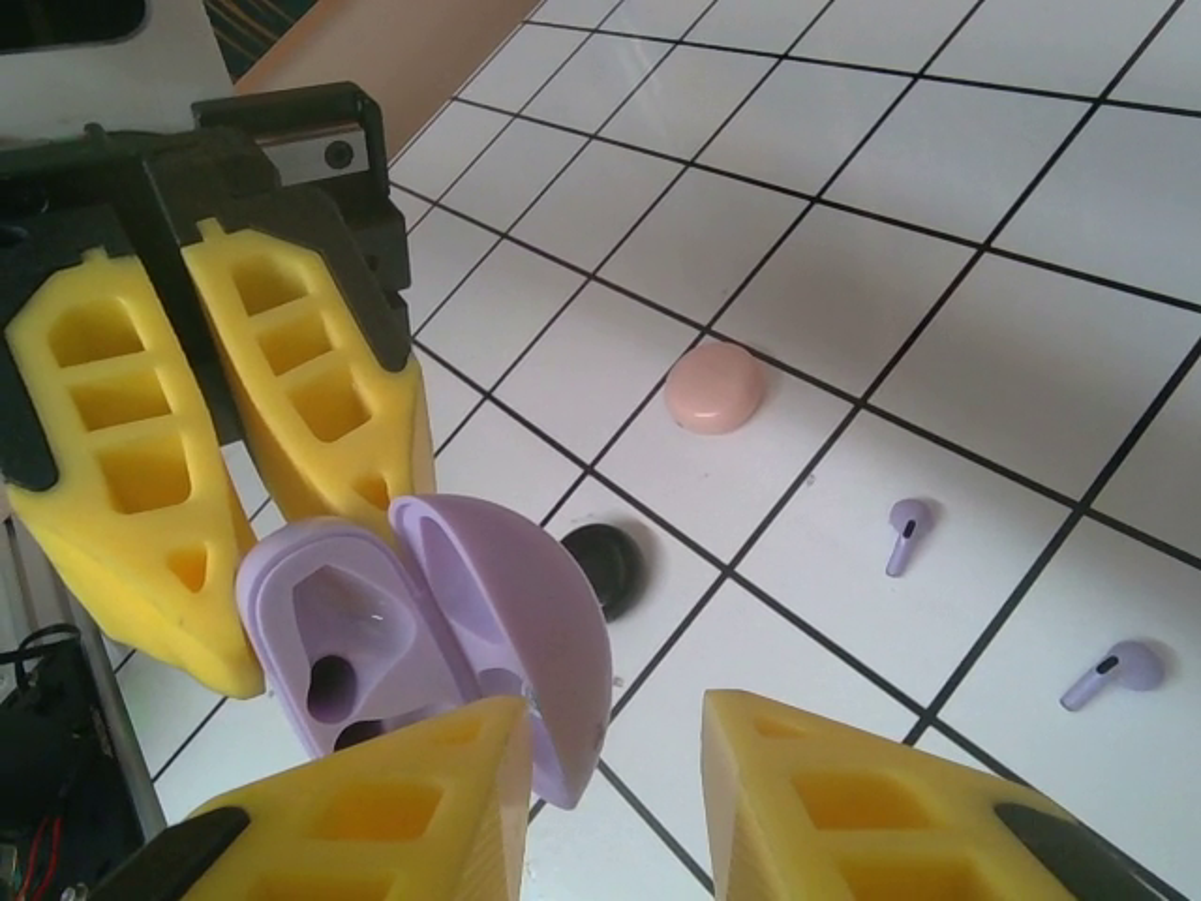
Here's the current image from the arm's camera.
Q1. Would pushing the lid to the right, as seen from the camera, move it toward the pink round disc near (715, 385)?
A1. yes

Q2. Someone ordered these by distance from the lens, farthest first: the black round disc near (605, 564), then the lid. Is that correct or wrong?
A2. correct

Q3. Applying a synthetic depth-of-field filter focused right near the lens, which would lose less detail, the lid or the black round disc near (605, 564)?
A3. the lid

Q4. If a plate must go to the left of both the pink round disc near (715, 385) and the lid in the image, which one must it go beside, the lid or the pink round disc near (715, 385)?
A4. the lid

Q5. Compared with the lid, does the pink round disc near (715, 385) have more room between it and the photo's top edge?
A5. no

